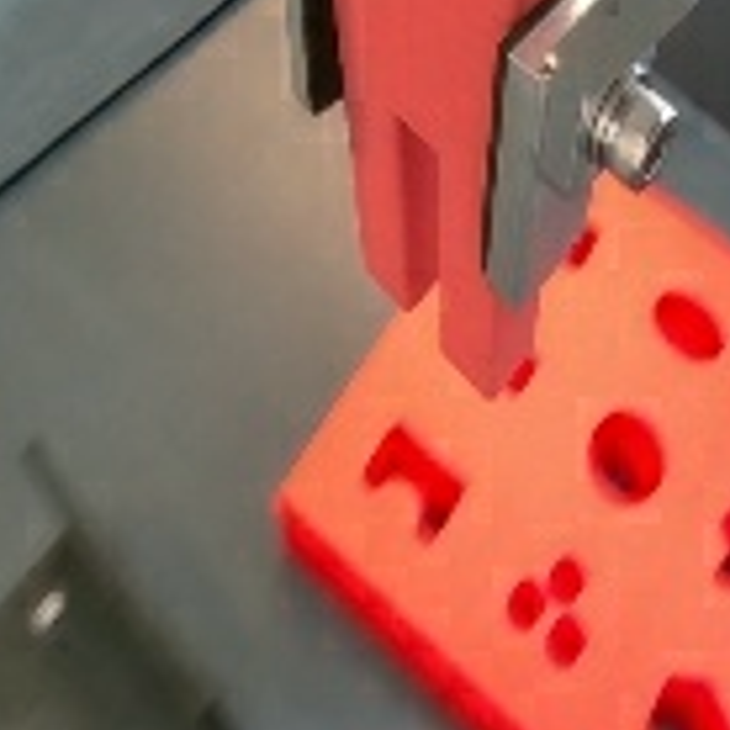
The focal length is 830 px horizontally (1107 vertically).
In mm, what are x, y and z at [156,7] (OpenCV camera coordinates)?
(-138, -178, 543)

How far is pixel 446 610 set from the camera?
1.186ft

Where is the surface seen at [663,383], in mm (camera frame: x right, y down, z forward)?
(148, 7, 404)

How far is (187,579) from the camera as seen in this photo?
1.374 ft

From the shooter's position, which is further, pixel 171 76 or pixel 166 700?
pixel 171 76

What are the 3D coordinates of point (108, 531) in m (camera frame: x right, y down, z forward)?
(-0.130, 0.063, 0.428)

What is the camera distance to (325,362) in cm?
46.4

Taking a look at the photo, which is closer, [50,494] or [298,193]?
[50,494]

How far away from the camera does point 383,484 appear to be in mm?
412

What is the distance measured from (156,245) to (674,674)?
33.0 cm

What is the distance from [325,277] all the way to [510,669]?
0.21m

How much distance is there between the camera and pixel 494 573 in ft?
1.21

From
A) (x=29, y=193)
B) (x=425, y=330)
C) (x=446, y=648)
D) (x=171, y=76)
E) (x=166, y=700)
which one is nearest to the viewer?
(x=446, y=648)

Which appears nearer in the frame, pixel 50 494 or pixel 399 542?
pixel 399 542

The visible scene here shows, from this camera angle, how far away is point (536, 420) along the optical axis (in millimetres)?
396

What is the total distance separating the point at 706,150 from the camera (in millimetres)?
523

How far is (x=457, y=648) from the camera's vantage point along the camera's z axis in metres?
0.36

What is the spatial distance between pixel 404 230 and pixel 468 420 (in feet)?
0.78

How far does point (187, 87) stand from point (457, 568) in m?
0.31

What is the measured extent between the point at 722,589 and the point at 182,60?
0.41 metres

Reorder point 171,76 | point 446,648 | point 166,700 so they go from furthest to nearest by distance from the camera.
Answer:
1. point 171,76
2. point 166,700
3. point 446,648

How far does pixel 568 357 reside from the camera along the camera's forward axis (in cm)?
40.9

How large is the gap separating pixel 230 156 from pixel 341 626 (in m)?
0.24
